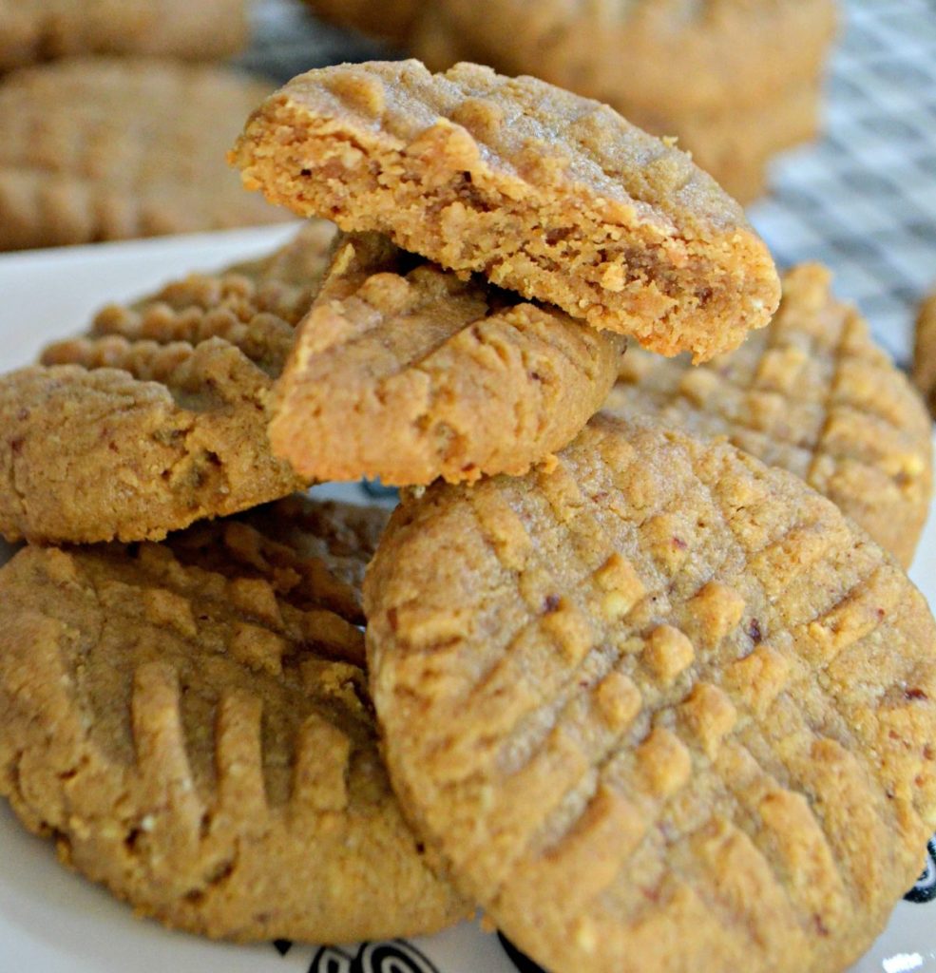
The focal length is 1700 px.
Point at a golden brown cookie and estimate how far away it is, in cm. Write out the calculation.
Pixel: (520, 197)
Edge pixels: (262, 107), (776, 290)
Size in the image = √((776 - 262)² + (290 - 107)²) = 546 px
Physical size ≈ 5.7 cm
Distance from the camera = focal length × physical size / size in the image = 1700 × 5.7 / 546 = 17.7 cm
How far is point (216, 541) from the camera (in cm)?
20.7
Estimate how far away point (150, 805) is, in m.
0.170
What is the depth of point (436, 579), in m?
0.171
